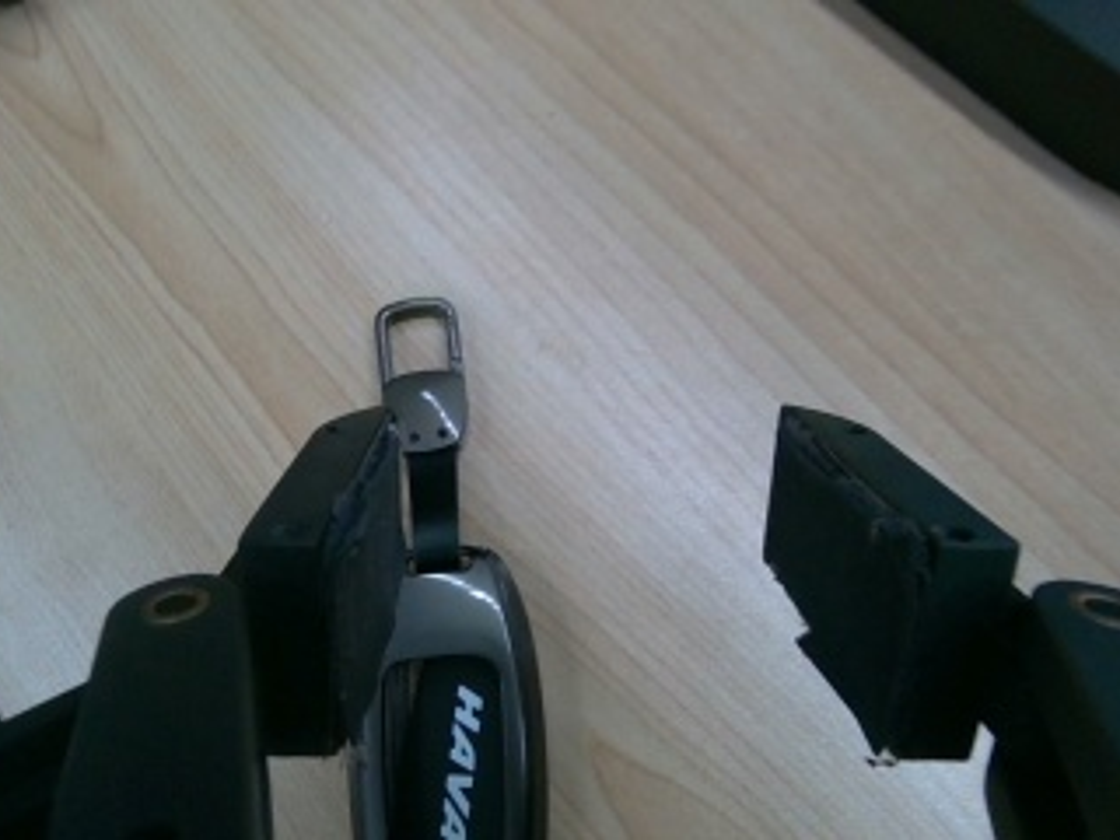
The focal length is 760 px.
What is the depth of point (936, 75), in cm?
22.4
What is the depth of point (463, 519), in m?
0.187
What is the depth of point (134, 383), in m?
0.197
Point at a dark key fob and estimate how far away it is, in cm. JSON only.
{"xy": [453, 747], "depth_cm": 16.0}
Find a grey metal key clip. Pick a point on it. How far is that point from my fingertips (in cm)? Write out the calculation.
Where the fingertips would meet: at (580, 463), depth: about 11.2 cm
Grey metal key clip: at (425, 404), depth: about 18.6 cm
Forward = object depth - fingertip depth = 18.6 - 11.2 = 7.4 cm
Right of the fingertips: about -3.2 cm
Down from the fingertips: about -1.0 cm
Total distance = sqrt(forward^2 + right^2 + down^2) = sqrt(7.4^2 + (-3.2)^2 + (-1.0)^2) = 8.1 cm
